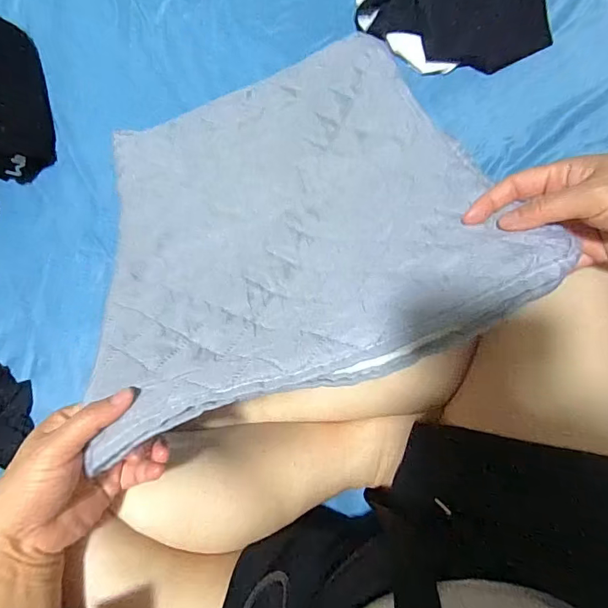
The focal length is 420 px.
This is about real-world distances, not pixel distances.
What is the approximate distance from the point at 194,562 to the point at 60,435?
17.0 cm

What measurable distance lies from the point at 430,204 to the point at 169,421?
0.865 ft

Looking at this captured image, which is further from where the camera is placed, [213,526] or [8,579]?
[213,526]

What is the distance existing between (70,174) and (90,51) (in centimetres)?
17.1

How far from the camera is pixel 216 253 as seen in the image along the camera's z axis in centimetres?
40.9

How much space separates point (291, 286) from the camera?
14.40 inches

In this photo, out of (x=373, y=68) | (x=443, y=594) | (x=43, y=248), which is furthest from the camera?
(x=43, y=248)

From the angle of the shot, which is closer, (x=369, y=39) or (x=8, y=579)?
(x=8, y=579)

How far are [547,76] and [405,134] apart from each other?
0.693 ft

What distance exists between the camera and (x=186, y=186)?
0.481m

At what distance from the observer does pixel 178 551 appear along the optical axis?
36.3 cm

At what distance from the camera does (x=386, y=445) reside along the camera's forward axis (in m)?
0.457

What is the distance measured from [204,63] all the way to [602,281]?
51.3cm

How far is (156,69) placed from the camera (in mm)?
539

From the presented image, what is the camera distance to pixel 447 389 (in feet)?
1.344

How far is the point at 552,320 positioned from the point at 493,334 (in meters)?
0.046

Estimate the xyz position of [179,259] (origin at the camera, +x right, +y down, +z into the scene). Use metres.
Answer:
(-0.124, -0.045, 0.415)

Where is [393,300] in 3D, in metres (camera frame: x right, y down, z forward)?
(0.062, -0.003, 0.300)

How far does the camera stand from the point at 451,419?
42.1cm

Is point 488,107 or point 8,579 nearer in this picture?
point 8,579

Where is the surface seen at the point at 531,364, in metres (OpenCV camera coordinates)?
(0.185, 0.048, 0.358)

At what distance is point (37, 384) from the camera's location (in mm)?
540

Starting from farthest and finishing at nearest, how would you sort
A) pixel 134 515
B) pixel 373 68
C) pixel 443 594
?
pixel 373 68 > pixel 134 515 > pixel 443 594
